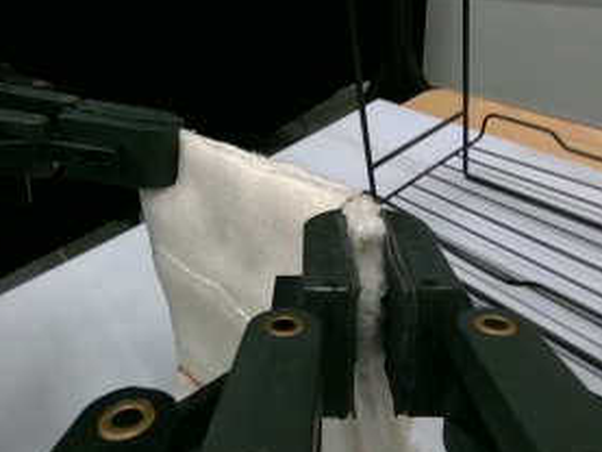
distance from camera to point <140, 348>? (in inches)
I'd say 12.7 inches.
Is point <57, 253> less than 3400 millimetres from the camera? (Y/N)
Y
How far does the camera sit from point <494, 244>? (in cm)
I'd estimate 33.5 centimetres.
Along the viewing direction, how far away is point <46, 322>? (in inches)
14.2 inches or so.
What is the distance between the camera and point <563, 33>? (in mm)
I'd say 1305 millimetres.
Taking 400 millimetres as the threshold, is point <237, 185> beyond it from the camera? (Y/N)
N
